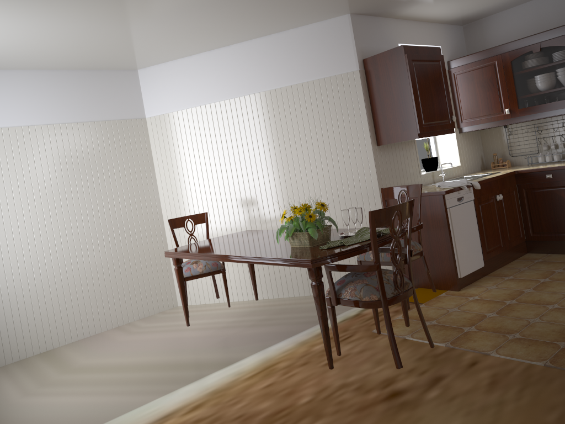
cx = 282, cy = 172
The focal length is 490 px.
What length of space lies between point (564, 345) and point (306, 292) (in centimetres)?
232

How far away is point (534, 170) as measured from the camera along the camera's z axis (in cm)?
448

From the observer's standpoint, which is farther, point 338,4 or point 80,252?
point 80,252

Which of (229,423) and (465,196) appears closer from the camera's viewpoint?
(229,423)

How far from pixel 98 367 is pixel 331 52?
10.4ft

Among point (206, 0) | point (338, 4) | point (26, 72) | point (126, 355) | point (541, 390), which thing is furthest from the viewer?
point (26, 72)

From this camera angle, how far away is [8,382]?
3.56m

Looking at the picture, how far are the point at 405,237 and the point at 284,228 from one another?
0.86 m

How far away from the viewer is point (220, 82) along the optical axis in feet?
15.5

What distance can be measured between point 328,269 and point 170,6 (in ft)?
7.08

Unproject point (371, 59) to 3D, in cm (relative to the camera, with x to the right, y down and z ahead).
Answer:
(77, -99, 426)

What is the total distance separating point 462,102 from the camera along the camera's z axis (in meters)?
5.11

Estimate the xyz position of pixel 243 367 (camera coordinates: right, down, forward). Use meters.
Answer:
(-0.25, 1.24, 3.10)

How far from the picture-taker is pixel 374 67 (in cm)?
424

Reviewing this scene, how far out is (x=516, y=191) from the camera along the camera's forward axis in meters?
4.65

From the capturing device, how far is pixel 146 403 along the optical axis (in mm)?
2813

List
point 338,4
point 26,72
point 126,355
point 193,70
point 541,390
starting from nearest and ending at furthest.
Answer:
point 541,390
point 126,355
point 338,4
point 26,72
point 193,70

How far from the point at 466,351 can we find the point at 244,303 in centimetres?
236

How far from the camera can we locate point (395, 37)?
4.68 meters

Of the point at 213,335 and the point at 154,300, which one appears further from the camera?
the point at 154,300

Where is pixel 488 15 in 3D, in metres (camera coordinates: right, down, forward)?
(2.19, -1.68, 5.19)

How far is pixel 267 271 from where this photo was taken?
15.3ft

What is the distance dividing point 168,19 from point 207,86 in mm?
1143
